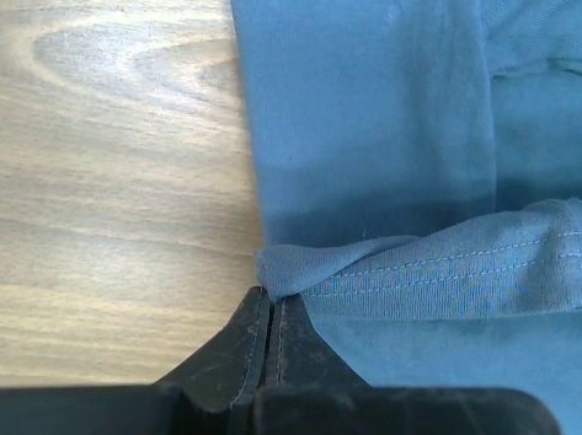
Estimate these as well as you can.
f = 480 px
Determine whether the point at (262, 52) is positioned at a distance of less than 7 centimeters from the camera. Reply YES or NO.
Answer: NO
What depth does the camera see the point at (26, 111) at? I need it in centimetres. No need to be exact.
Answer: Somewhere near 17 centimeters.
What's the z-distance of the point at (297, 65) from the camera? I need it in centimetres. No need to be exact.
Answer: 17 centimeters or so.
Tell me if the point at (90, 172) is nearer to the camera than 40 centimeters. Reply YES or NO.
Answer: YES
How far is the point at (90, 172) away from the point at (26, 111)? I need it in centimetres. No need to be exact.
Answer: Close to 3 centimeters.
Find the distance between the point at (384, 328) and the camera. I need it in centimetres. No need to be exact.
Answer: It's 19 centimeters away.
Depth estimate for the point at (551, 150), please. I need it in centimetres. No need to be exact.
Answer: The point at (551, 150) sits about 19 centimeters away.
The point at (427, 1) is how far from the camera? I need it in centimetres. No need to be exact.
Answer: Its depth is about 17 centimeters.
